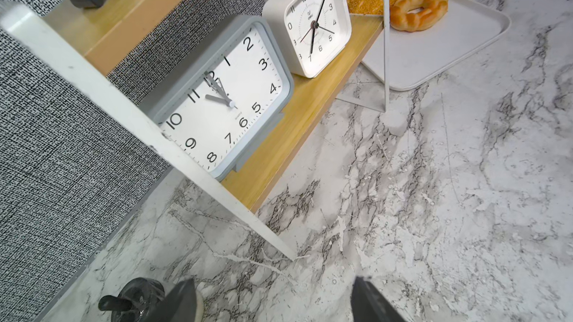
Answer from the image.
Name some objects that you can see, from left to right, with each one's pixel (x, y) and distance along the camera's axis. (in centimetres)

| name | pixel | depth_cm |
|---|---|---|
| gray rectangular alarm clock | [222, 101] | 23.6 |
| wooden shelf rack | [311, 99] | 28.1 |

